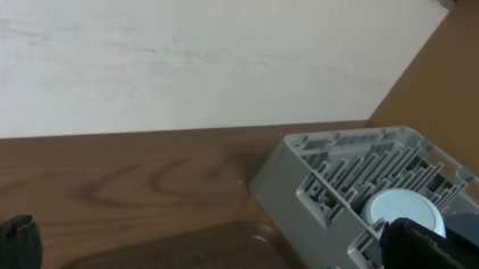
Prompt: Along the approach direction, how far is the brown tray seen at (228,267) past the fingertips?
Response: About 23.4 cm.

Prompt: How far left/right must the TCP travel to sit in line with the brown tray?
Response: Right 1.9 cm.

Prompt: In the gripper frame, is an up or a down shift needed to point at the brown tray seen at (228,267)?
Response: Down.

